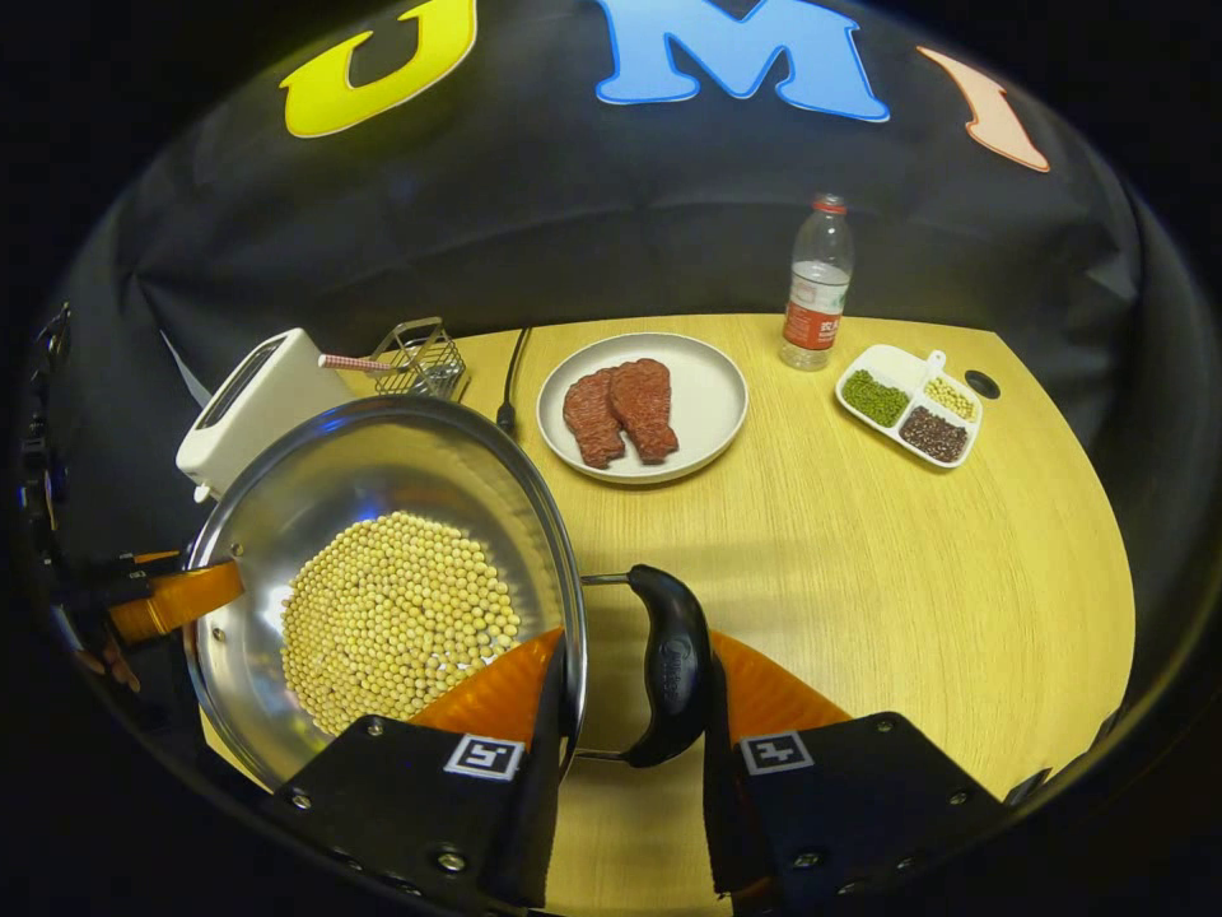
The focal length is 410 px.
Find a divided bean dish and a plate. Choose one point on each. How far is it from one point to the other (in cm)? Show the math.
Divided bean dish: pixel (894, 367), depth ≈ 38.2 cm
Plate: pixel (707, 380), depth ≈ 41.6 cm
Offset in the image plane ≈ 22.6 cm
Depth offset = 41.6 - 38.2 = 3.4 cm
Straight-line distance = sqrt(offset in the image plane^2 + depth offset^2) = sqrt(22.6^2 + 3.4^2) = 22.9 cm
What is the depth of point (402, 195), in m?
0.334
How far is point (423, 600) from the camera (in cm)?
19.7
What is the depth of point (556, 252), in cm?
44.1
